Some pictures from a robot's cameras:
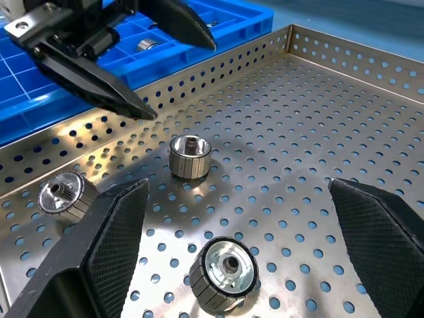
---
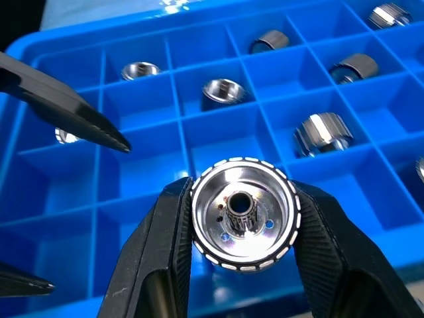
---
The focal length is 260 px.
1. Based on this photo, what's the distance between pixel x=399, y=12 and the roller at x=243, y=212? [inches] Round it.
9 inches
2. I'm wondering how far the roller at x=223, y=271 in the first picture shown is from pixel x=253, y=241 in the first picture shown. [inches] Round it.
2 inches
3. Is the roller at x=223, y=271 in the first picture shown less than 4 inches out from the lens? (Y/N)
N
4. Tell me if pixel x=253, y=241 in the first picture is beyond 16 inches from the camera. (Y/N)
N
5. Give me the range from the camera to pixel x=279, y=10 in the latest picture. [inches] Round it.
8 inches
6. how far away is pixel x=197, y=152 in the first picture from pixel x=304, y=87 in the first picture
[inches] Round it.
7 inches
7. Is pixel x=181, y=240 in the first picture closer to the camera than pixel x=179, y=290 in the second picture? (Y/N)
N
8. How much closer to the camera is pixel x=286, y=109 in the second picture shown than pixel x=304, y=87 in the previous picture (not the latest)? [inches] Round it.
6 inches
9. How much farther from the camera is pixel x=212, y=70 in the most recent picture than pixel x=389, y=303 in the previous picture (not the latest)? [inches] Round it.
5 inches
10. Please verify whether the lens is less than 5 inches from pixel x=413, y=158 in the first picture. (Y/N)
N
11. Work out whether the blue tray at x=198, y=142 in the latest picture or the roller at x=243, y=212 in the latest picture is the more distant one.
the blue tray
